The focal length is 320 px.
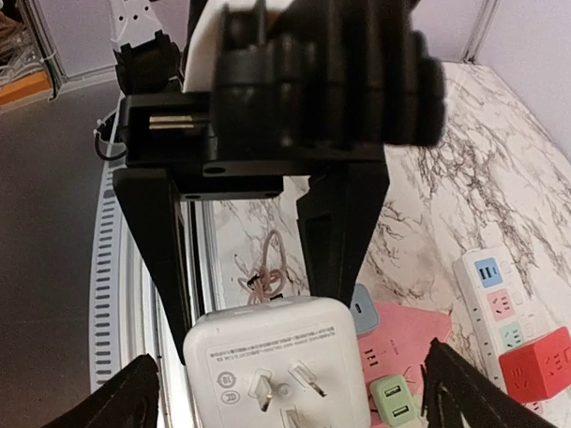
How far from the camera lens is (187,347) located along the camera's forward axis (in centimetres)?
9.1

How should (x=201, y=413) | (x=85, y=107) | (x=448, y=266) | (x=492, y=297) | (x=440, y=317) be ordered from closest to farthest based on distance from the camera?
(x=201, y=413) < (x=440, y=317) < (x=492, y=297) < (x=448, y=266) < (x=85, y=107)

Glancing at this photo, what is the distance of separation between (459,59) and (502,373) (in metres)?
0.813

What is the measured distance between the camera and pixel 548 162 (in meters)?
0.486

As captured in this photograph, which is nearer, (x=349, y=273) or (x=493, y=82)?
(x=349, y=273)

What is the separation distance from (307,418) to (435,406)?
0.042 metres

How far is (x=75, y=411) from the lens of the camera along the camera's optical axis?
0.186 ft

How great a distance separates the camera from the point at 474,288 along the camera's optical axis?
316 mm

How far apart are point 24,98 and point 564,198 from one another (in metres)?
1.118

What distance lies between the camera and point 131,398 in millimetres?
74

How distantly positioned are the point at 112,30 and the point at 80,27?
0.285 m

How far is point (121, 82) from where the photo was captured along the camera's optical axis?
377mm

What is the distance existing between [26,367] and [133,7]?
1.475 feet

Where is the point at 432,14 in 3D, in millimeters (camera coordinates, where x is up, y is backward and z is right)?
(484, -628, 359)

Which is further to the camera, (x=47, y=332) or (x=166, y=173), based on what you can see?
(x=47, y=332)

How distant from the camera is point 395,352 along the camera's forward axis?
0.267m

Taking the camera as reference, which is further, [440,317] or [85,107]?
[85,107]

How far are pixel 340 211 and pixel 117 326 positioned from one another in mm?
298

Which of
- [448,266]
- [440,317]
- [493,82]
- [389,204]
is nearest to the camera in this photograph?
[440,317]

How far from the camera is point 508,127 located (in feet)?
1.743

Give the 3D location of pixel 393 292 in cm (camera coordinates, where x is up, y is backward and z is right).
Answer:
(-8.8, -34.2, 12.1)

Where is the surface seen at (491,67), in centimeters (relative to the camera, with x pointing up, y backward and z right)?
(38.3, -67.3, 54.4)

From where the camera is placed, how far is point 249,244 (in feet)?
1.203
